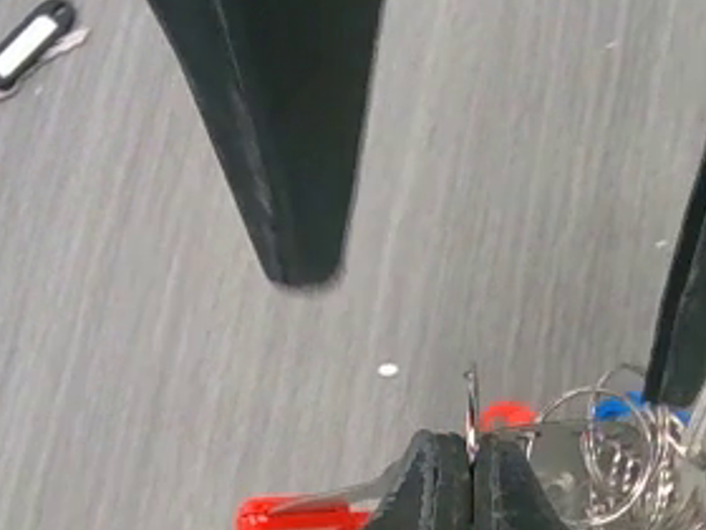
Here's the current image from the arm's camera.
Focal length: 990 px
Quick sanity check: the spot at pixel 182,321 more than 60 centimetres out from the camera?
A) Yes B) No
-> B)
What is the depth value of the spot at pixel 260,21?
A) 10.6 centimetres B) 6.9 centimetres
-> A)
Where along the depth axis is the spot at pixel 296,362, counting from the camera?
A) 16.7 centimetres B) 23.7 centimetres C) 33.8 centimetres
-> C)
Need to know the nearer one: the spot at pixel 656,288 or the spot at pixel 682,296.
A) the spot at pixel 656,288 B) the spot at pixel 682,296
-> B)
Work out how far the spot at pixel 634,271 is from the camera's viewpoint.
A) 14.8 centimetres B) 30.2 centimetres
-> B)
Find the real distance, not the image one, between the spot at pixel 260,21 and the spot at pixel 634,271.
A) 31.7 centimetres B) 15.3 centimetres C) 22.1 centimetres
-> C)
